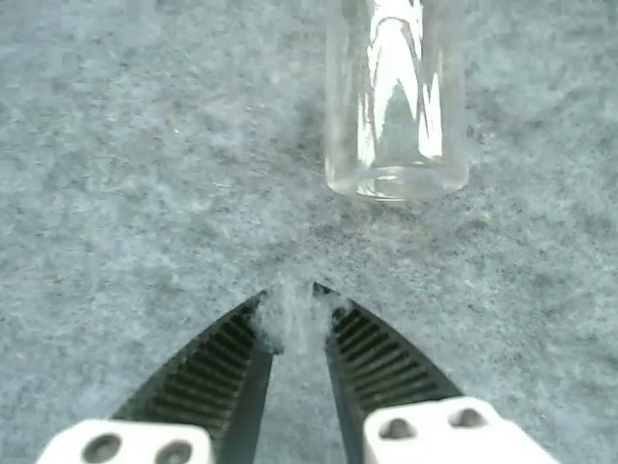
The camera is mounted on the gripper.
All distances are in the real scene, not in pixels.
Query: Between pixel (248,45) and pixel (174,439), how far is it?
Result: around 13.7 centimeters
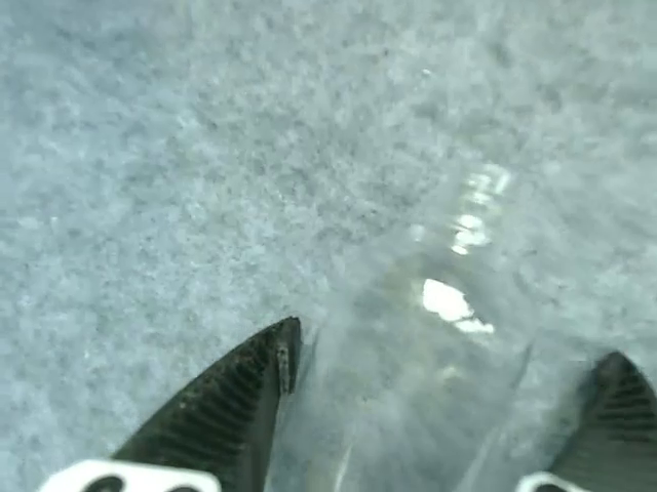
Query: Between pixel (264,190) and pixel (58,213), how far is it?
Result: around 6.1 centimeters
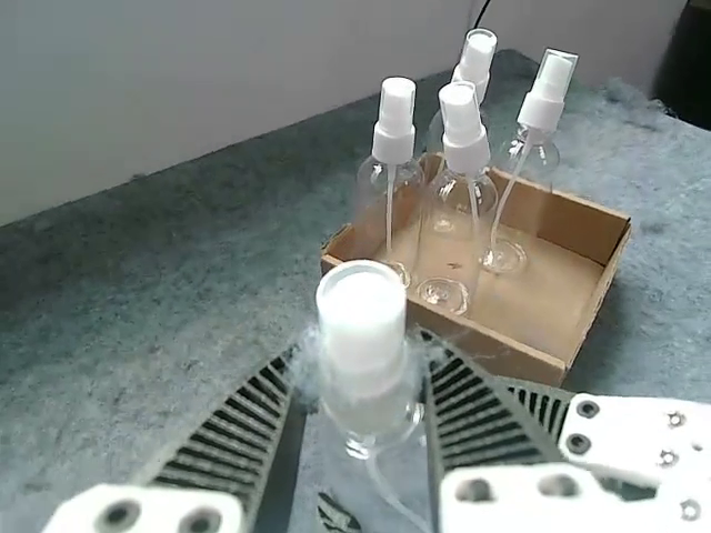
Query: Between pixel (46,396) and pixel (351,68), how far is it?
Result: around 42.2 centimeters
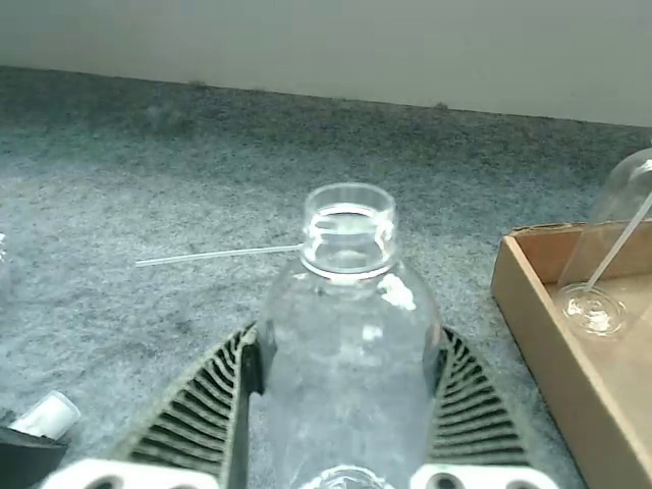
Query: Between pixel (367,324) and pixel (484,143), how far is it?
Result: around 32.4 centimeters
